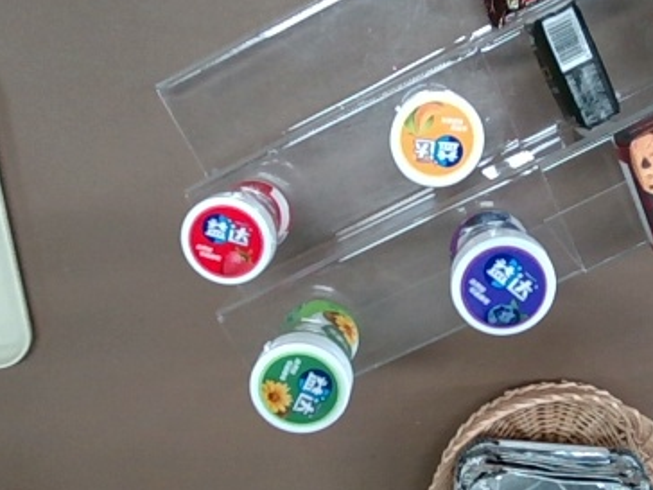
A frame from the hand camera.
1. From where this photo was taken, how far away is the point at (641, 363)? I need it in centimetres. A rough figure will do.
About 58 cm
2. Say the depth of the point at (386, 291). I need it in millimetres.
About 573 mm
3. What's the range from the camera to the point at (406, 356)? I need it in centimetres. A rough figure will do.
About 61 cm
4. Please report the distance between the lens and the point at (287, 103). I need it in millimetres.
About 572 mm
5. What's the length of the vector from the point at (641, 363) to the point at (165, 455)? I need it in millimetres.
About 430 mm
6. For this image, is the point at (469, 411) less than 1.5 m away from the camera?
Yes
